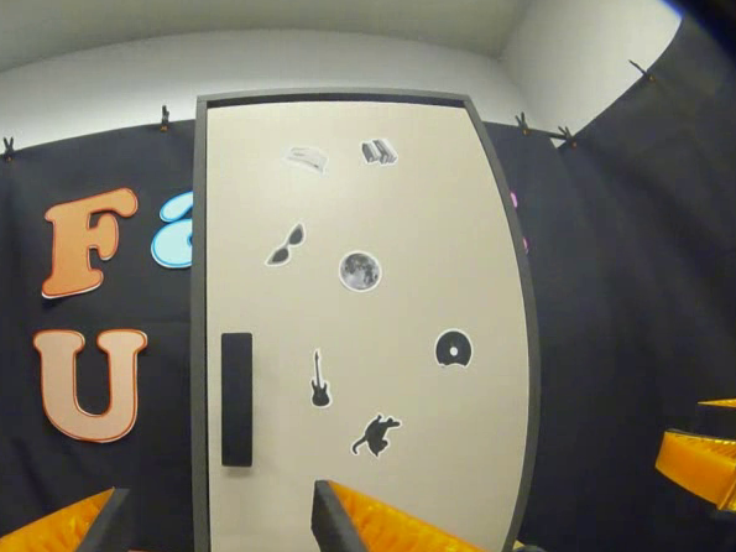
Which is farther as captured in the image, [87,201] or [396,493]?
[87,201]

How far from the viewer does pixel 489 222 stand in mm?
473

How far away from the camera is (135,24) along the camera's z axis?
1.461 metres

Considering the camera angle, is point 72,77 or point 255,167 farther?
point 72,77

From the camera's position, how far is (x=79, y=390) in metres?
0.690

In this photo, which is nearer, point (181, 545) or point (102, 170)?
point (181, 545)

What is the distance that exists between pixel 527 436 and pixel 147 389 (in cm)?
75.1

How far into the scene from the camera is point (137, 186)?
902 mm

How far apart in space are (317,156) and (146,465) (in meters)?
0.804

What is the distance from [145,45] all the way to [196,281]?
6.543ft

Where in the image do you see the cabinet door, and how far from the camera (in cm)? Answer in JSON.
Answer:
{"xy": [363, 369], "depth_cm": 39.4}

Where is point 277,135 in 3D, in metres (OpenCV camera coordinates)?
(-0.100, -0.201, 0.462)

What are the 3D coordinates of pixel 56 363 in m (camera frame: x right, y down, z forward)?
(-0.713, 0.231, 0.688)

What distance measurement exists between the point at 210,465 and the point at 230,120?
47.4 cm

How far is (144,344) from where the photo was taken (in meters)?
0.751

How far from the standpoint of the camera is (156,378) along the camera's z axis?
74.0 cm

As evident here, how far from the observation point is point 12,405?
63.1 cm

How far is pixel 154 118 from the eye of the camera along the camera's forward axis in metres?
1.010
